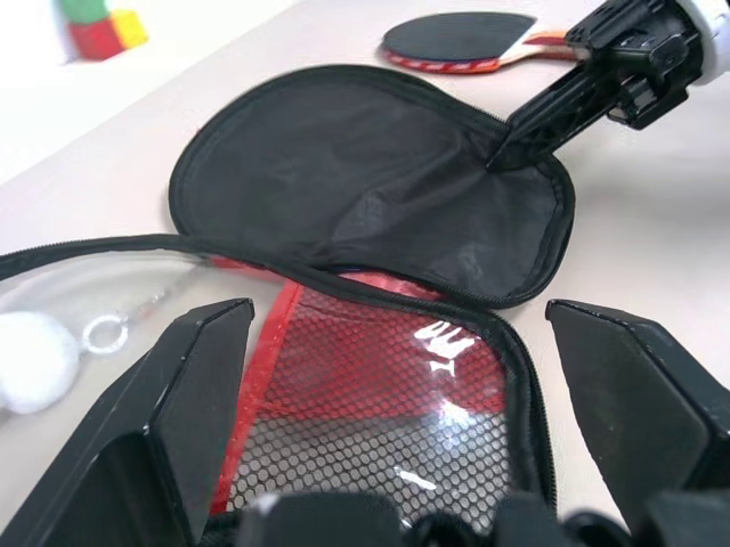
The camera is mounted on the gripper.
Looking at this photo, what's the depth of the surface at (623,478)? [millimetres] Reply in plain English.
Seen from the camera, the surface at (623,478) lies at a depth of 74 millimetres.
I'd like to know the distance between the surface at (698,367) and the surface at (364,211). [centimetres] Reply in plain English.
The straight-line distance between the surface at (698,367) and the surface at (364,211) is 21.5 centimetres.
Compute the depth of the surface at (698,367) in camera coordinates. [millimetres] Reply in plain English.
The surface at (698,367) sits 66 millimetres from the camera.
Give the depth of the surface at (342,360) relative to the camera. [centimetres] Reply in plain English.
From the viewpoint of this photo, the surface at (342,360) is 19.1 centimetres away.
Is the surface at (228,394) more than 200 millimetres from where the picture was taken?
No.
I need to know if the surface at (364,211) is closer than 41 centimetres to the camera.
Yes.
